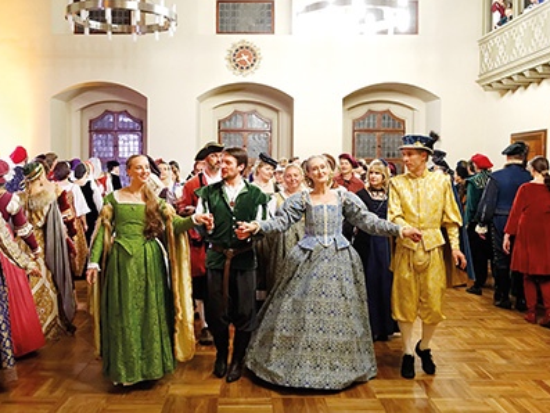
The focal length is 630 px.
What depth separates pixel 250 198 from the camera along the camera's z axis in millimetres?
4095

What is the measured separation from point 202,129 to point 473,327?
27.5 ft

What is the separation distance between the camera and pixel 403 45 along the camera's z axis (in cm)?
1185

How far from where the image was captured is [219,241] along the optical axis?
409cm

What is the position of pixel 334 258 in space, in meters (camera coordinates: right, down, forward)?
(0.38, 0.33, 4.04)

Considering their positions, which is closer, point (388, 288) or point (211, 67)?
point (388, 288)

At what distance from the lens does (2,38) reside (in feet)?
38.0

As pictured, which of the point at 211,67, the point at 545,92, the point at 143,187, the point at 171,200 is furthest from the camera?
the point at 211,67

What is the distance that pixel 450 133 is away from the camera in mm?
11985

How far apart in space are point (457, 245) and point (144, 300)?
208 centimetres

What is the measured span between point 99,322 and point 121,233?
593 mm

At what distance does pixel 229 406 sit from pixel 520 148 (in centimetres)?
431

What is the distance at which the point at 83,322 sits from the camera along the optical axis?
585 cm

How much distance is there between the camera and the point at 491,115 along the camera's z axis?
1182 centimetres

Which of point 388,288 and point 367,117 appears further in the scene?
point 367,117

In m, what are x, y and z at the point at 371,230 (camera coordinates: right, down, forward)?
(0.64, 0.16, 4.18)

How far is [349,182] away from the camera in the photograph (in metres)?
5.53

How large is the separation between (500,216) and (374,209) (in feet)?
7.31

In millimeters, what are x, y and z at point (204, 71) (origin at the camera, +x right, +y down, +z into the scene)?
(-1323, -2528, 11800)

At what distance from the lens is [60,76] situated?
1168 centimetres

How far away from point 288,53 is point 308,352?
8.70m

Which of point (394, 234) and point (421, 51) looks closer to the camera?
point (394, 234)

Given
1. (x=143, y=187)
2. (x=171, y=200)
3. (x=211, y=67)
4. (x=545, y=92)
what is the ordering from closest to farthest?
(x=143, y=187) < (x=171, y=200) < (x=545, y=92) < (x=211, y=67)
